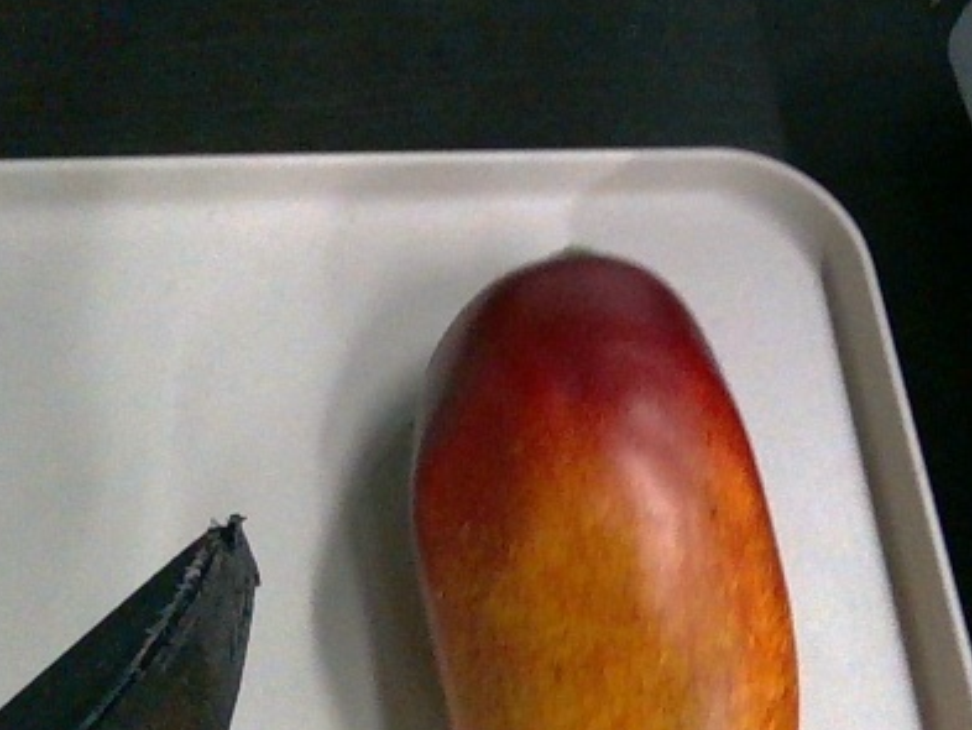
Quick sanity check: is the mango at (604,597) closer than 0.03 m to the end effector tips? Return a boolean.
False
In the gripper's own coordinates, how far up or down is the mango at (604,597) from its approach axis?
0.036 m down
